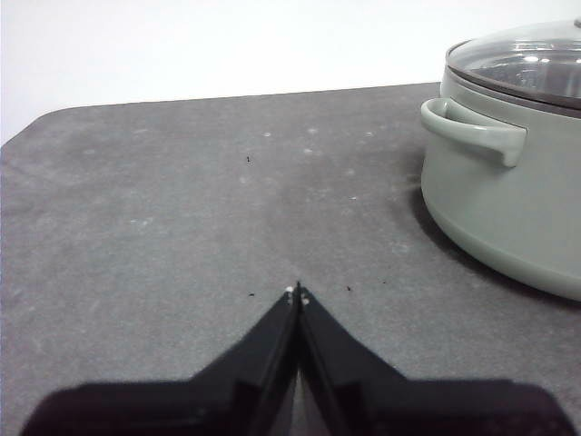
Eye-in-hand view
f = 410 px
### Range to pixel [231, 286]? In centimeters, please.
Roughly 31.6 centimetres

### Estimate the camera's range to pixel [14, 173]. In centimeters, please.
Roughly 50.1 centimetres

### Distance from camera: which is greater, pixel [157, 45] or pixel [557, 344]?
Pixel [157, 45]

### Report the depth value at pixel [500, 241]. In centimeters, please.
Roughly 27.9 centimetres

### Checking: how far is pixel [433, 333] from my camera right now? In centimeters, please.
Roughly 27.2 centimetres

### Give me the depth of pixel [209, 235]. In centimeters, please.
Roughly 37.5 centimetres

